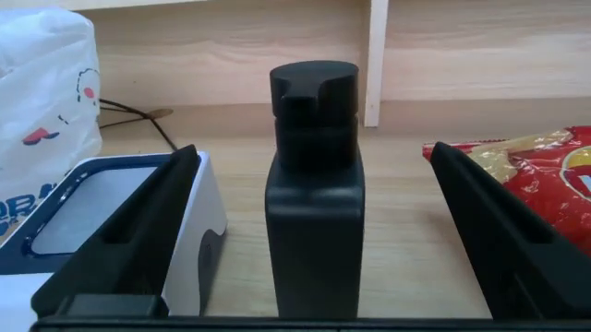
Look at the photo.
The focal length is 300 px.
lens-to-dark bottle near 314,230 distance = 9 centimeters.
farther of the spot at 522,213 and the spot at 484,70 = The spot at 484,70.
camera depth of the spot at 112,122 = 46 centimeters.
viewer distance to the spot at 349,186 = 9 centimeters.
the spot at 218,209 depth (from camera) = 21 centimeters.
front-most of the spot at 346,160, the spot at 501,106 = The spot at 346,160.
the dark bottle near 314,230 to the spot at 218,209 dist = 13 centimeters.
